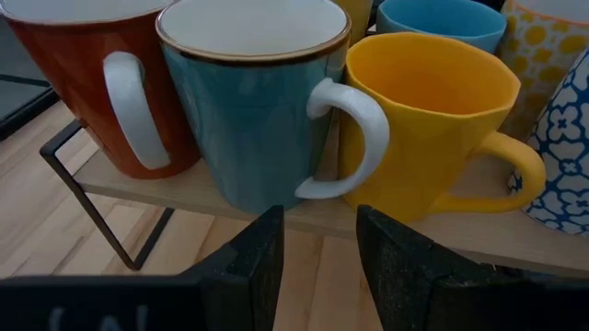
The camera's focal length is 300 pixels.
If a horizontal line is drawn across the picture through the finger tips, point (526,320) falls below it.
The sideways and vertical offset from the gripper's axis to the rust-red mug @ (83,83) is 122 millimetres to the left and 45 millimetres up.
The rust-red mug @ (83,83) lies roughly 145 millimetres from the fingertips.
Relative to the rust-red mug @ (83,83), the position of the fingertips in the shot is lower.
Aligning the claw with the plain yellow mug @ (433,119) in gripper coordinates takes 47 millimetres to the right and 32 millimetres up.
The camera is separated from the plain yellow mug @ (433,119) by 125 millimetres.
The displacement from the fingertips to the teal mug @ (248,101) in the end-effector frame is 31 millimetres to the left, 38 millimetres up and 34 millimetres forward.
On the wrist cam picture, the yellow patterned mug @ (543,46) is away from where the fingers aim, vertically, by 65 millimetres up.
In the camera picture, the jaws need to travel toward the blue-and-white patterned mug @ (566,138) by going up.
